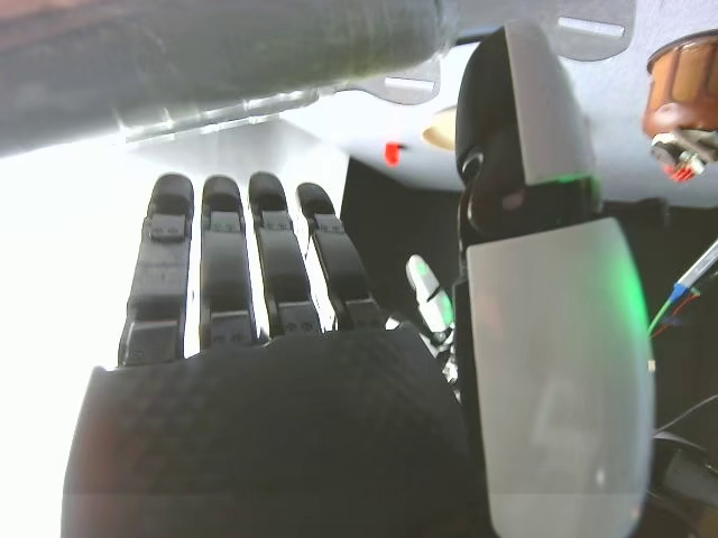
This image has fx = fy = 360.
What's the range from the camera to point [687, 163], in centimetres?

Around 20.3 centimetres

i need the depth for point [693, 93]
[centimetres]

Around 18.3 centimetres

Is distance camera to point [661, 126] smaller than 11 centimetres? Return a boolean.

False

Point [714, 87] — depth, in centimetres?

Around 17.6 centimetres

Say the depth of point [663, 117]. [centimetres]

Around 19.9 centimetres

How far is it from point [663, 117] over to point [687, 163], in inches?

Around 1.2 inches

